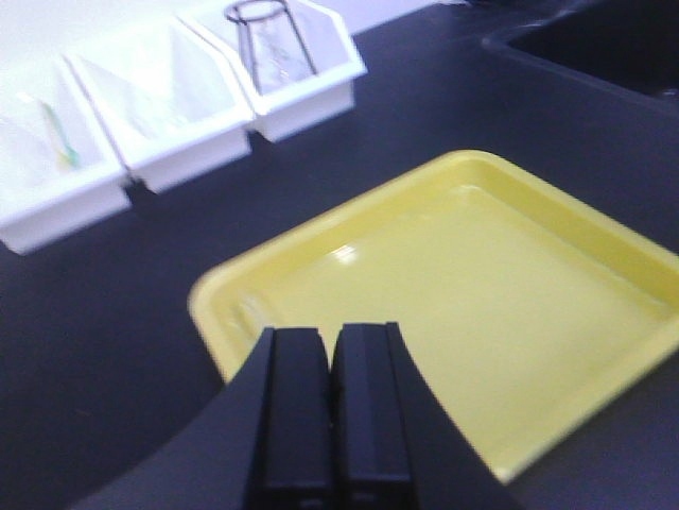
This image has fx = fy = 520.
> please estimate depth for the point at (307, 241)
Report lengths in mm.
Close to 476 millimetres.
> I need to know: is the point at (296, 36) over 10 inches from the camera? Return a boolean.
True
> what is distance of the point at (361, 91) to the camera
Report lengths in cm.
The point at (361, 91) sits about 73.6 centimetres away.
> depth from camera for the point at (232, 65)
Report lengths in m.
0.611 metres or so.
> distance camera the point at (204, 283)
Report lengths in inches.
Depth: 17.7 inches.
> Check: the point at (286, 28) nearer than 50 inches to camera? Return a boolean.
True
